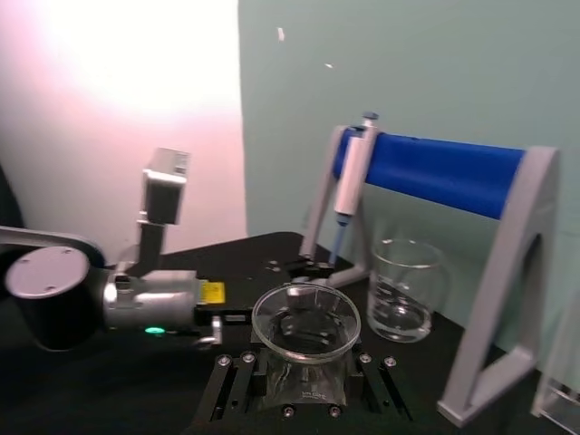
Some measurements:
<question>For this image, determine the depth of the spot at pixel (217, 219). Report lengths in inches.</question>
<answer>41.7 inches.</answer>
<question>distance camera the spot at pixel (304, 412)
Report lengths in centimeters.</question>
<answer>11.0 centimeters.</answer>
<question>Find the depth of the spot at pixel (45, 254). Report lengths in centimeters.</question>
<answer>30.1 centimeters.</answer>
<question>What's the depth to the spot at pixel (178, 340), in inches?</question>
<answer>18.8 inches.</answer>
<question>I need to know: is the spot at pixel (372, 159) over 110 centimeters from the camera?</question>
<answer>No.</answer>
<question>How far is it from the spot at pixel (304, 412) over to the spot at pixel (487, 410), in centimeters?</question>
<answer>35.6 centimeters.</answer>
